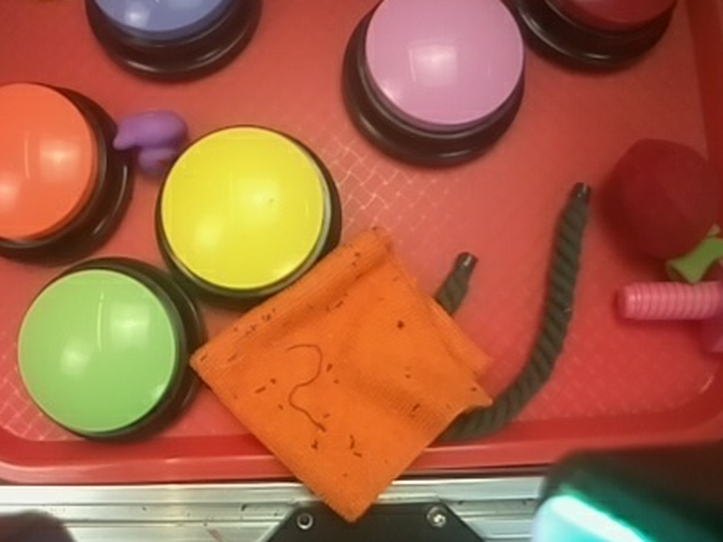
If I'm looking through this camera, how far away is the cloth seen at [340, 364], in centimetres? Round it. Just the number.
27

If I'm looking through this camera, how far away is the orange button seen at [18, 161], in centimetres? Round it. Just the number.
25

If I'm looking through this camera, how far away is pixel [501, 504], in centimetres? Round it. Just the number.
28

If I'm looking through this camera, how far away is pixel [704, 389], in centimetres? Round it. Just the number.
30

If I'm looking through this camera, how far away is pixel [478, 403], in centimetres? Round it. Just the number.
25

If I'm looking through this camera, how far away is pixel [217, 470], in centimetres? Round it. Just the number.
26

